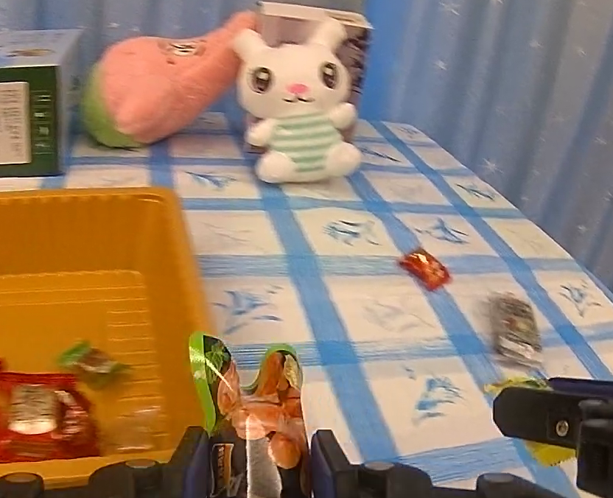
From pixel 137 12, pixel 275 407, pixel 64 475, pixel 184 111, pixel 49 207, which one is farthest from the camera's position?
pixel 137 12

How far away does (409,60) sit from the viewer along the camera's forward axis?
2.932ft

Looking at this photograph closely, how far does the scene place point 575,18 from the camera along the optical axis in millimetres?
796

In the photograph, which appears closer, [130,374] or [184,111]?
[130,374]

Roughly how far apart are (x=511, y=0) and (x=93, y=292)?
77.9 centimetres

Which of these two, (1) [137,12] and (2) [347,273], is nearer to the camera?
(2) [347,273]

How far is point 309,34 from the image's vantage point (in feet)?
2.04

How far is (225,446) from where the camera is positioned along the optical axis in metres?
0.14

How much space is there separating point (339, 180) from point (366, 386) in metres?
0.33

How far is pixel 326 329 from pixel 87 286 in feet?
0.63

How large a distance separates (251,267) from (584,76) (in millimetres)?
712

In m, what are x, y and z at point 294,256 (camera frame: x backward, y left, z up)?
(-0.498, 0.011, -0.007)

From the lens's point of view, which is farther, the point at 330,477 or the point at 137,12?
the point at 137,12

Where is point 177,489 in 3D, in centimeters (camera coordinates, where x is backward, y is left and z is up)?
(-9.4, 2.4, -4.5)

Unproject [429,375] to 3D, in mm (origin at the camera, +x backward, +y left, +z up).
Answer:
(-400, -94, -93)

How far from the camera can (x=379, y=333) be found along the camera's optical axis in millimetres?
430

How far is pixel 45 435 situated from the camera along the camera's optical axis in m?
0.26

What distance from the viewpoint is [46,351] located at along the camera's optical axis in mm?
346

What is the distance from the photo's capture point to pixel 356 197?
62.9 cm

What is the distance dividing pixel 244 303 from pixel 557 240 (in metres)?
0.85

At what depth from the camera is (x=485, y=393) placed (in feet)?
1.29

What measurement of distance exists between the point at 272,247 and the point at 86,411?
256mm

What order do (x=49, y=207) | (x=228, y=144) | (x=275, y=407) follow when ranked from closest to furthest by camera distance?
(x=275, y=407) < (x=49, y=207) < (x=228, y=144)
